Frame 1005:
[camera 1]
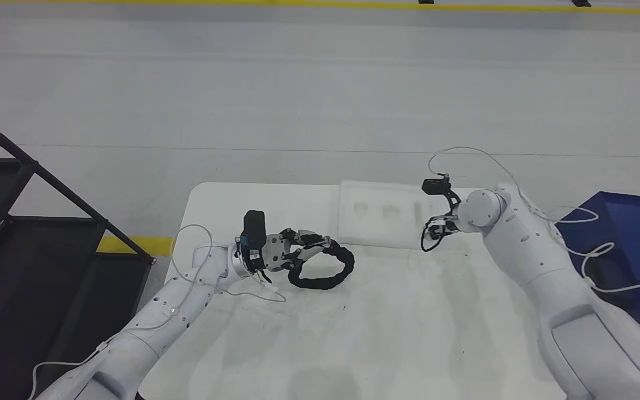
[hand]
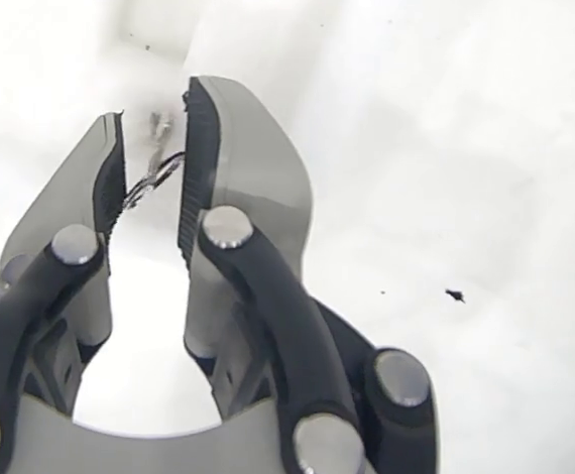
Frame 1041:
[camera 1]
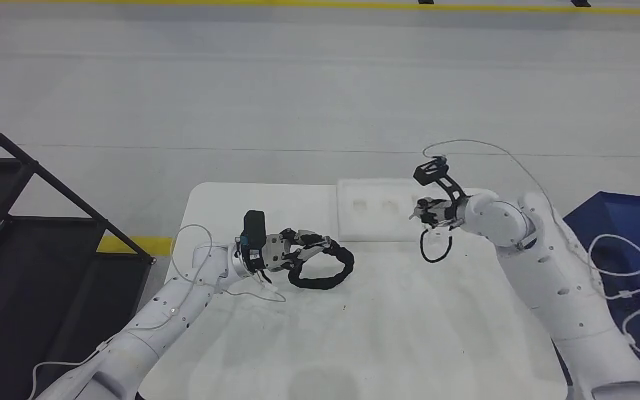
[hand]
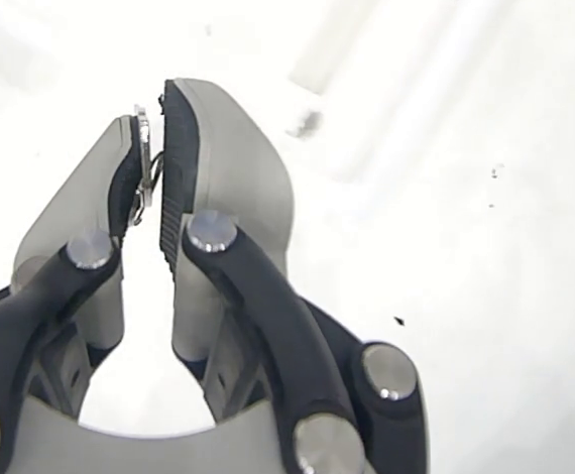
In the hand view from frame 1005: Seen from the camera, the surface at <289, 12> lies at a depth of 12 centimetres.
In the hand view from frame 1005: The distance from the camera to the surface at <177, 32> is 12 centimetres.
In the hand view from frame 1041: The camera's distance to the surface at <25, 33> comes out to 22 centimetres.
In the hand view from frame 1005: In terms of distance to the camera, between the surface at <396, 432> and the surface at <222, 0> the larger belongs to the surface at <222, 0>.
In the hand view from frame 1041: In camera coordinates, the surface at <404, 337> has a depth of 35 centimetres.
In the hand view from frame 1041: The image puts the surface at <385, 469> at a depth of 7 centimetres.
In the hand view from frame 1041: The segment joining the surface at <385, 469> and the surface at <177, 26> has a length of 22 centimetres.
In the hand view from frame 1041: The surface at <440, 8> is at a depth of 25 centimetres.
